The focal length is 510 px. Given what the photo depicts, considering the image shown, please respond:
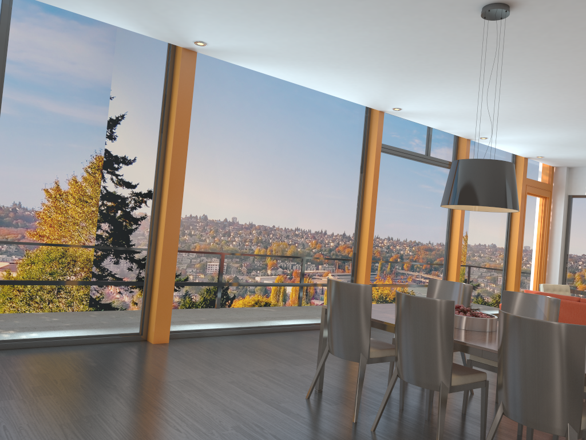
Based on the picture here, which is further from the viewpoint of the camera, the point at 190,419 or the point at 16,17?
the point at 16,17

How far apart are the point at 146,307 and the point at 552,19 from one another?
4.63 m

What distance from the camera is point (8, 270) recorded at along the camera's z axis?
4635 mm

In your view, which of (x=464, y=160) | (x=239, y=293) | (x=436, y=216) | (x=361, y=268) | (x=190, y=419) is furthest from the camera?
(x=436, y=216)

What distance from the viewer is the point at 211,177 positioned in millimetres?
5888

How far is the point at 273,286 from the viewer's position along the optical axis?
21.3 ft

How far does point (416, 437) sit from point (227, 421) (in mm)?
1270

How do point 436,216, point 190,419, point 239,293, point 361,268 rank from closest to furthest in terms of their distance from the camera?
1. point 190,419
2. point 239,293
3. point 361,268
4. point 436,216

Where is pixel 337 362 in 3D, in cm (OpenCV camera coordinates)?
(46, 152, 524)

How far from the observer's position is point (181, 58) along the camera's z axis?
541 cm

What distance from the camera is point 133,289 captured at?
5.36 meters

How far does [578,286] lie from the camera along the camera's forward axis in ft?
33.8

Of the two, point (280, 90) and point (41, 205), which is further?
point (280, 90)

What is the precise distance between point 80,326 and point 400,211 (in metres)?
4.93

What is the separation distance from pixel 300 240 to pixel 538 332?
14.1 feet

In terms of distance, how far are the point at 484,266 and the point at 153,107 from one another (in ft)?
22.4

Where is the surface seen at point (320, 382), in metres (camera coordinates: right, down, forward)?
(0.23, 1.38, 4.21)

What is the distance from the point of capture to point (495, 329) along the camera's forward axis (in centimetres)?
371

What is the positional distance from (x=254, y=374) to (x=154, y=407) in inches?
46.8

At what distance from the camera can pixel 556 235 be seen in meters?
10.6

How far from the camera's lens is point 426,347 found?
3.21 meters

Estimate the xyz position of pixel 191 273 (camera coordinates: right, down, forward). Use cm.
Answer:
(-116, 66, 577)

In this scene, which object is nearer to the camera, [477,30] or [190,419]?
[190,419]
